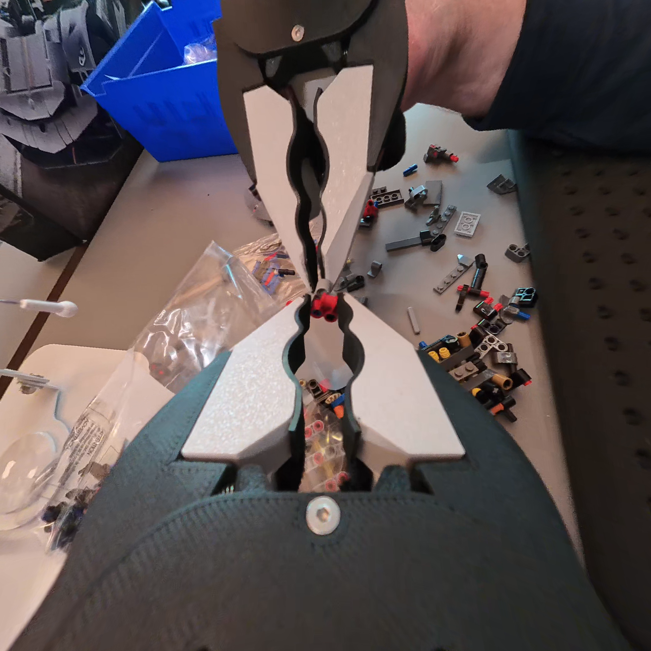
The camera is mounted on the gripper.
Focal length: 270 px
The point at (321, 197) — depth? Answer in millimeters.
About 135mm.
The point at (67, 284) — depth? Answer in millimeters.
339mm from the camera.
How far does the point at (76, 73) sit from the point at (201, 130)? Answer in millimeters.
Around 171mm.
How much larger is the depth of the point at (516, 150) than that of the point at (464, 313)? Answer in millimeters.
It's 38mm farther away.
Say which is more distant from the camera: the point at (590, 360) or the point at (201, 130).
The point at (201, 130) lies farther out.
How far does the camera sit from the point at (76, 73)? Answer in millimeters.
Approximately 343mm.
